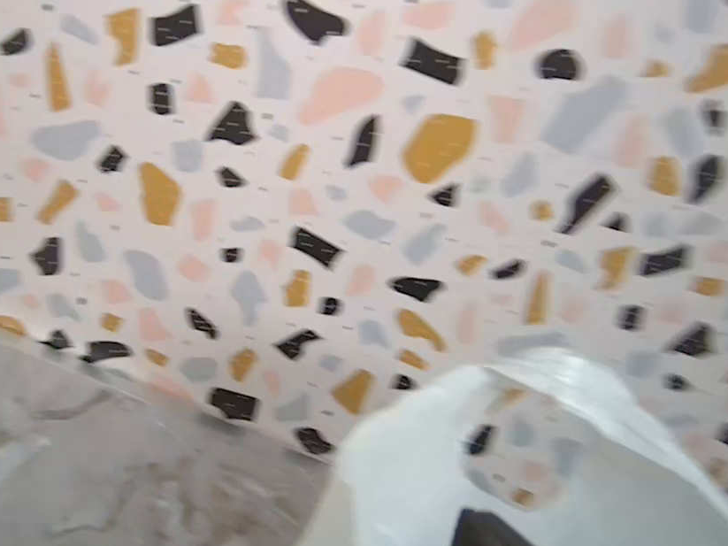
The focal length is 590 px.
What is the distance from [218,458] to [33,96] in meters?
0.365

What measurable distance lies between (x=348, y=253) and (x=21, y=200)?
32.1 cm

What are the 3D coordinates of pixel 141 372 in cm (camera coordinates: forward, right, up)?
(61.2, -23.7, -10.3)

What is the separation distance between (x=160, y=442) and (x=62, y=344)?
146 millimetres

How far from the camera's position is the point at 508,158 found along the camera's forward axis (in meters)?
0.597

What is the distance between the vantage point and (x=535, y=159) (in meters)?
0.603

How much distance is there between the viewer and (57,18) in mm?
433

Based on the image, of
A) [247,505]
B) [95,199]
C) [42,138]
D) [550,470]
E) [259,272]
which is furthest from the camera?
[550,470]

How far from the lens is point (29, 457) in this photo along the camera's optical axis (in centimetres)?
44.1

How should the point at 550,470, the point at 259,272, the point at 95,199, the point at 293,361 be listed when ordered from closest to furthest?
the point at 95,199 < the point at 259,272 < the point at 293,361 < the point at 550,470

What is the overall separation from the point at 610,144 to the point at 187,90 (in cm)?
37.2

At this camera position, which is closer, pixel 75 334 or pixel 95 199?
pixel 95 199

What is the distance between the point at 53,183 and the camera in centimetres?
49.6

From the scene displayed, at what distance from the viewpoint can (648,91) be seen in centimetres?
59.5

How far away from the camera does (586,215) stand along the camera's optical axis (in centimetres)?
64.1

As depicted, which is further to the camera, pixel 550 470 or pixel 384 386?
pixel 550 470

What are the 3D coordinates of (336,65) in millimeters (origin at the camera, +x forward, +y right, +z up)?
(518, -25, 165)

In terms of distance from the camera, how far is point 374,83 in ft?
1.752

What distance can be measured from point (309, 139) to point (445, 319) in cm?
23.0

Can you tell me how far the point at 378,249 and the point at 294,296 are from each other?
0.302 ft

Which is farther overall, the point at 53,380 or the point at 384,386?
the point at 384,386

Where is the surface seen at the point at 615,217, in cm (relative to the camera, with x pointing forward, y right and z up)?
(64.7, 21.2, 5.2)

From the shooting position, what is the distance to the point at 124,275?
558 mm
